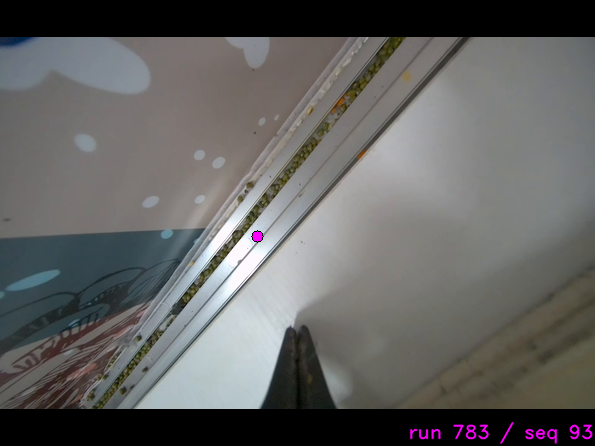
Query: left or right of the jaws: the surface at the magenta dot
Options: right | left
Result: left
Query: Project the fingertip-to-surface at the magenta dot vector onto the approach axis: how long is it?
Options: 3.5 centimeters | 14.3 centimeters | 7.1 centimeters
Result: 7.1 centimeters
